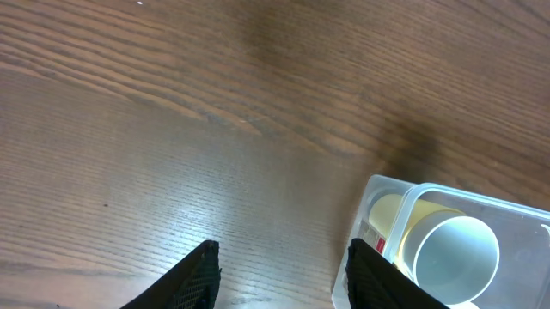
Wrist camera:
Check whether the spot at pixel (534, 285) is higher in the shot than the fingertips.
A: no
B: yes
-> A: no
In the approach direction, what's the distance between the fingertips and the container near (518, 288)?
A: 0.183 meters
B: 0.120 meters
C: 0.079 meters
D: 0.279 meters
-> A: 0.183 meters
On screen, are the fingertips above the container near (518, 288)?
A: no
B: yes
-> B: yes
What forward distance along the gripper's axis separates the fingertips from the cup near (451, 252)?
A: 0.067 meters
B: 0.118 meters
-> B: 0.118 meters
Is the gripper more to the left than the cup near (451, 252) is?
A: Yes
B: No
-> A: Yes
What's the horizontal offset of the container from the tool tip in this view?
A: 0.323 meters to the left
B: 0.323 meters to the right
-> B: 0.323 meters to the right
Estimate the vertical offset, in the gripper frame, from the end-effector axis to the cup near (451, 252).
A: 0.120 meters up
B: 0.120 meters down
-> B: 0.120 meters down
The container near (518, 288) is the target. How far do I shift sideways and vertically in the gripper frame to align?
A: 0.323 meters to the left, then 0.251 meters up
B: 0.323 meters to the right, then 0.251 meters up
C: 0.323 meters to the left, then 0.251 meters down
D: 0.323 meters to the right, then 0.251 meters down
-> D: 0.323 meters to the right, then 0.251 meters down
